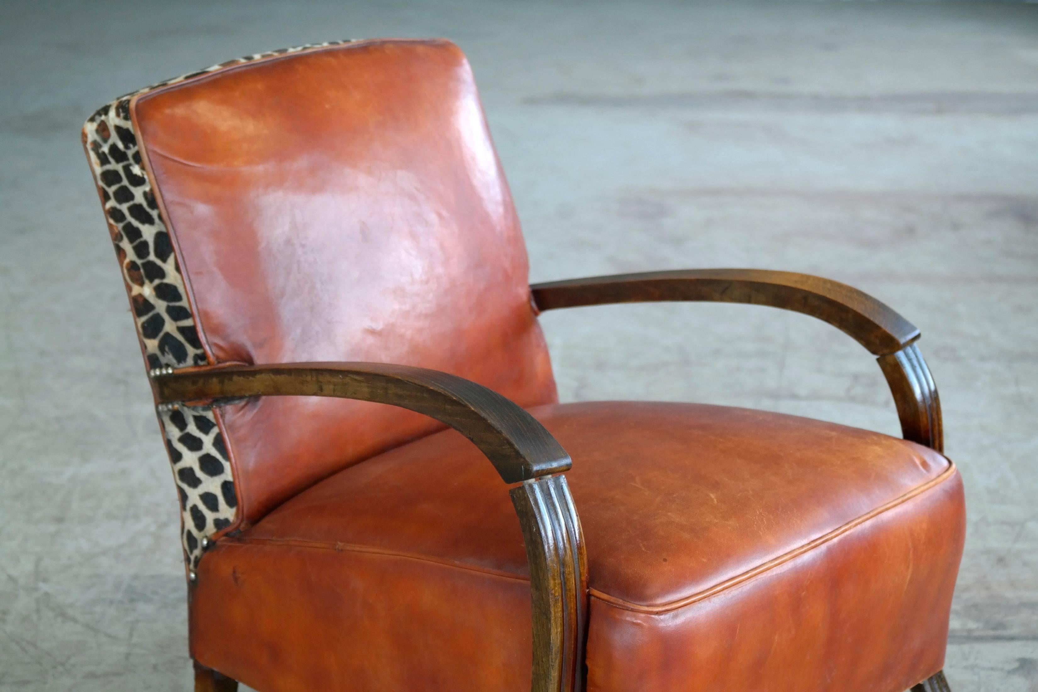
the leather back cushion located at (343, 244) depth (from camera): 201 centimetres
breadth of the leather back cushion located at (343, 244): 47 centimetres
